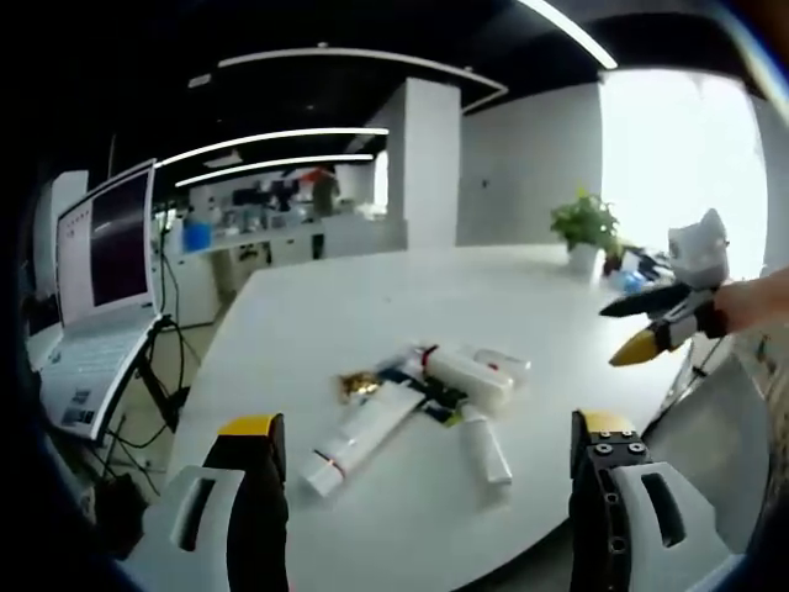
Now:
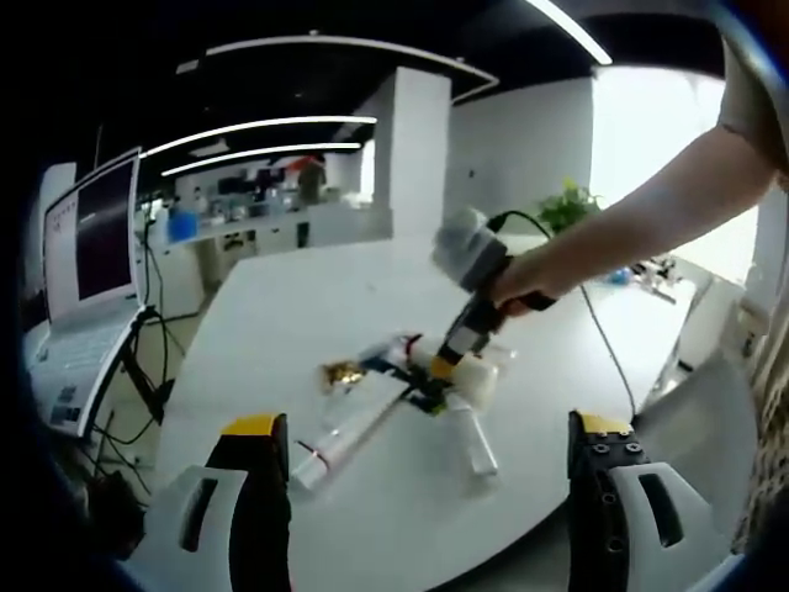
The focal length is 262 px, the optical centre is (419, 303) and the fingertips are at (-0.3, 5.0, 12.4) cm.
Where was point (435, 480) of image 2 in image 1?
[450, 489]
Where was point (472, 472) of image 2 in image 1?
[487, 482]
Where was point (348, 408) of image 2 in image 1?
[364, 418]
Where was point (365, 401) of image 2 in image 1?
[381, 411]
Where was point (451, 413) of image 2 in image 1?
[467, 424]
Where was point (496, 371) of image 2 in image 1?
[511, 382]
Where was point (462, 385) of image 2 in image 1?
[477, 396]
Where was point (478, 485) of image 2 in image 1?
[493, 494]
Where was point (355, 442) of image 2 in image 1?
[371, 451]
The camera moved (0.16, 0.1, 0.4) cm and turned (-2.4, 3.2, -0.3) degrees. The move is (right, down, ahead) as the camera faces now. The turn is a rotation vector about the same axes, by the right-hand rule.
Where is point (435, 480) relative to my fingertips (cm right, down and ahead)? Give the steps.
Same point in image 1: (450, 489)
Lens distortion: too large to triangulate
Depth by eye ≈ 21.2 cm
Right of the camera ≈ 1.6 cm
Down from the camera ≈ 17.1 cm
Offset = (right, down, depth) - fingertips = (1.6, 17.1, 21.2) - (-0.3, 5.0, 12.4) = (1.9, 12.1, 8.8) cm
Between the fingers? no
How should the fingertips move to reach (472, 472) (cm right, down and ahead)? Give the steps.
Same point in image 1: (487, 482)
Lens distortion: too large to triangulate
Depth by eye ≈ 20.0 cm
Right of the camera ≈ 4.9 cm
Down from the camera ≈ 15.5 cm
Offset = (right, down, depth) - fingertips = (4.9, 15.5, 20.0) - (-0.3, 5.0, 12.4) = (5.2, 10.5, 7.6) cm
Between the fingers? no
